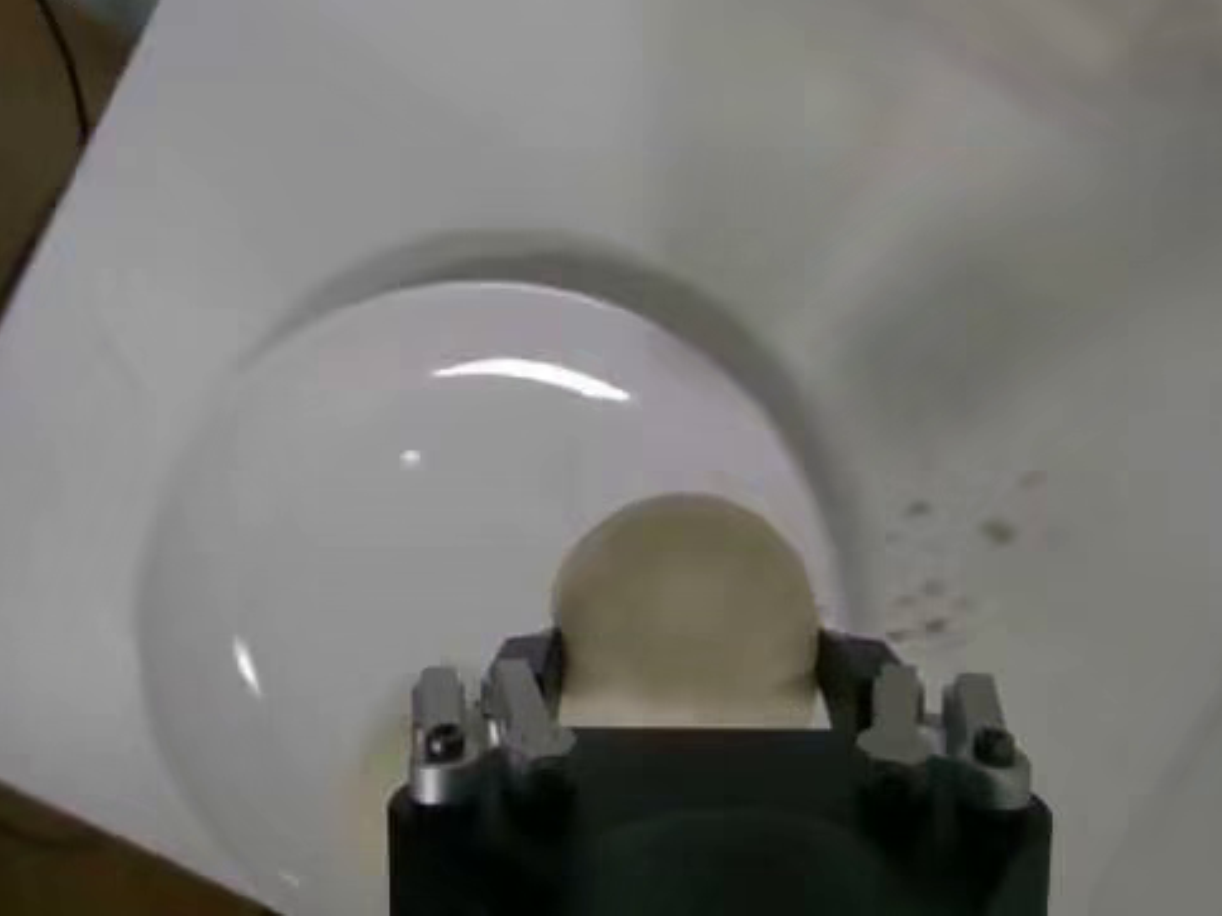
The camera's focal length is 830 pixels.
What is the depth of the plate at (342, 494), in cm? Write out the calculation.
Actual span ≈ 30.6 cm
Opposite edges: (164, 740), (719, 373)
Span in pixels = √((719 − 164)² + (740 − 373)²) = 665 px
Distance = focal length × actual span ÷ span in pixels = 830 × 30.6 ÷ 665 = 38.2 cm
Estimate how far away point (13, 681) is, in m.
0.39
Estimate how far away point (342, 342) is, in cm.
35.5
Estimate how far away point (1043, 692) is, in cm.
42.2
